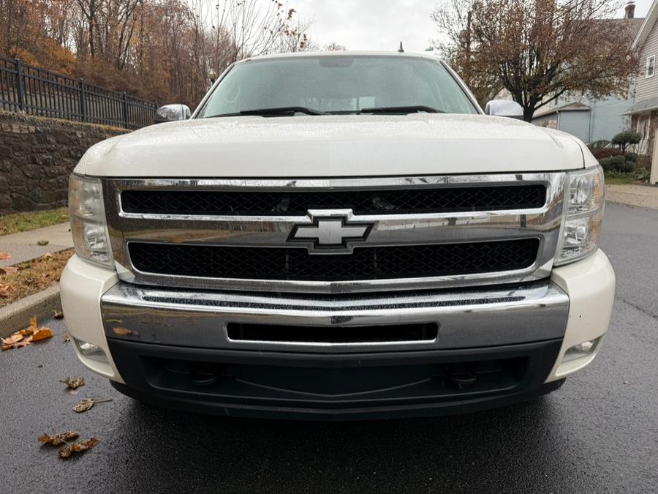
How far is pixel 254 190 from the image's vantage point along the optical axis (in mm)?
1665

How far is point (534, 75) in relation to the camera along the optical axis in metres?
21.2

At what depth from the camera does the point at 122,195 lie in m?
1.77

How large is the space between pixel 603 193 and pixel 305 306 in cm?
118

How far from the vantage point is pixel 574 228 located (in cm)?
180

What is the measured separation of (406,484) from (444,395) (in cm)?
48

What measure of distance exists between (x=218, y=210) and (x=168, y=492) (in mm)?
1097

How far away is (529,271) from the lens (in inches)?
69.3

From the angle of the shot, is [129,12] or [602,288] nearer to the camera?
[602,288]

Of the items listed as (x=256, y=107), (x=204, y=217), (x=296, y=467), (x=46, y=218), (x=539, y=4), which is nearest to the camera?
(x=204, y=217)

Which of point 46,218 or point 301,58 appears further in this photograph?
point 46,218

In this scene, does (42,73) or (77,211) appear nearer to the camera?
(77,211)

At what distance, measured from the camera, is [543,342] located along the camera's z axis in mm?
1686

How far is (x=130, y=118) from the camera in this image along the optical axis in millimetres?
12680

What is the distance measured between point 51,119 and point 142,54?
18.1m

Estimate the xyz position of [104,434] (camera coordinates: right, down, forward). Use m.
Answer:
(-1.03, 0.86, 2.31)

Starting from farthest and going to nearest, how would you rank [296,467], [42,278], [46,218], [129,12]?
1. [129,12]
2. [46,218]
3. [42,278]
4. [296,467]

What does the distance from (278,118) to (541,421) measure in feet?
6.21

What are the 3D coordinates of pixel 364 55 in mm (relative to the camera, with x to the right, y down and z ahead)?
(243, -1306, 3441)

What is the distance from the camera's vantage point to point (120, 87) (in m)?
21.1

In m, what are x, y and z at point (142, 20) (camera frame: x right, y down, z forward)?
(-9.18, -11.15, 24.81)

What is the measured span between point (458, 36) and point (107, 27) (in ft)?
55.5

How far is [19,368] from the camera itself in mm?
3025
